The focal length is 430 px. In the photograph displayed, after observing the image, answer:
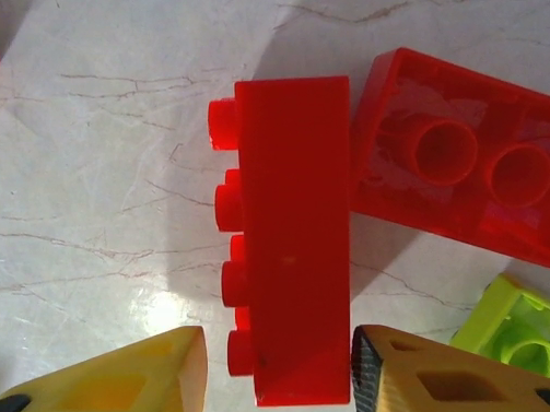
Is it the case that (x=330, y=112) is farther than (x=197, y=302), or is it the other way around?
(x=197, y=302)

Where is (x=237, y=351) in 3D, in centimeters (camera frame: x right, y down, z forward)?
(-0.8, 2.9, 8.8)

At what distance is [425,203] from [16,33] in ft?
0.33

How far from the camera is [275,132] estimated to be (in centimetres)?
7.2

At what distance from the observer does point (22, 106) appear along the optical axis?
0.332 ft

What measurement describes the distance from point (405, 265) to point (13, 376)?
0.11 meters

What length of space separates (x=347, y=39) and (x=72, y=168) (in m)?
0.07

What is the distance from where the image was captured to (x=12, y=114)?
102 mm

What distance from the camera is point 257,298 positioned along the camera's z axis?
3.16 inches

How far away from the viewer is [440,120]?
0.08 metres

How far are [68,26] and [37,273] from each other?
0.06 meters

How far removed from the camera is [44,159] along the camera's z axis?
105 millimetres

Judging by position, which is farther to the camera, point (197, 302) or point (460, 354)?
point (197, 302)

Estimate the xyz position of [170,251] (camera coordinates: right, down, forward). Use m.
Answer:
(-0.027, 0.012, 0.111)

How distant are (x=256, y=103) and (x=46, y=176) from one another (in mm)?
65

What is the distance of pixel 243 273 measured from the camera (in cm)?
8.3

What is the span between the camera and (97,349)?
0.390 ft

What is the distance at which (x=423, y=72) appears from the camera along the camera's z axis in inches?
3.11

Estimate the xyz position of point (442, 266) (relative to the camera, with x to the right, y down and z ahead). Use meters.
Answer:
(0.043, 0.016, 0.112)

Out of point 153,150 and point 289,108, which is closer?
point 289,108
